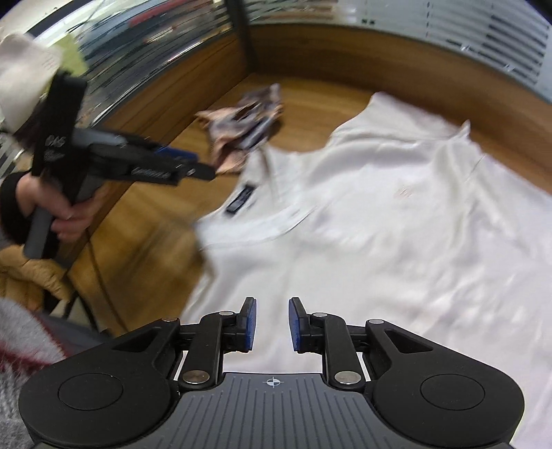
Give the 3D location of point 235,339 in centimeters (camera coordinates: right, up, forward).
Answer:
(-1.3, -3.8, 8.4)

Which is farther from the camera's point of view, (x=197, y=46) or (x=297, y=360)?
(x=197, y=46)

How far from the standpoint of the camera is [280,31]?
40.9 centimetres

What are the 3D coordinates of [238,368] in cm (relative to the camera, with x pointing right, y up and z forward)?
(-3.3, -13.1, 22.1)

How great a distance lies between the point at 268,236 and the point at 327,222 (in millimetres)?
70

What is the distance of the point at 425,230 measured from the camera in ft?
0.853

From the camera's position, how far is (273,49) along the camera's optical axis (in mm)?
458

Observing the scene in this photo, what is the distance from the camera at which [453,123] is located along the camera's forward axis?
13.59 inches

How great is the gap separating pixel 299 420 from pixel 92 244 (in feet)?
1.405

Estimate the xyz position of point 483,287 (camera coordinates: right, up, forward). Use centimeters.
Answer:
(23.9, -6.2, 21.0)

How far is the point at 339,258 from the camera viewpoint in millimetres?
264

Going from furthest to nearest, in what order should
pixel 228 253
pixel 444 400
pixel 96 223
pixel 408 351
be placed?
1. pixel 96 223
2. pixel 228 253
3. pixel 408 351
4. pixel 444 400

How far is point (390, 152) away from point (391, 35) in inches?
9.09

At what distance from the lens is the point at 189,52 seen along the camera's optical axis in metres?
0.377

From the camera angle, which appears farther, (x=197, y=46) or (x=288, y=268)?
(x=197, y=46)

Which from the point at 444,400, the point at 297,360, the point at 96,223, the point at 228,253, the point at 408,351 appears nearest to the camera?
the point at 444,400

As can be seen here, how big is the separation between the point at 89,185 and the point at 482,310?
0.415 meters

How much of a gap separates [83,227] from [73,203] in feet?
0.096

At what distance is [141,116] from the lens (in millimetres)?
368

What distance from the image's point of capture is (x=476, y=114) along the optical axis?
1.011 ft

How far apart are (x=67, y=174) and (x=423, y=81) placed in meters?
0.528

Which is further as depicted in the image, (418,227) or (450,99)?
(450,99)

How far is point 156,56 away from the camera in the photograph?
33.5 centimetres
